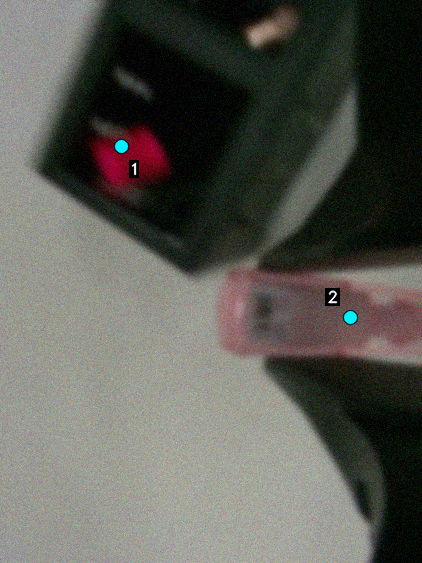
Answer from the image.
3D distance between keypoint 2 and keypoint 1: 15.9 centimetres.
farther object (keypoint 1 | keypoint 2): Keypoint 1.
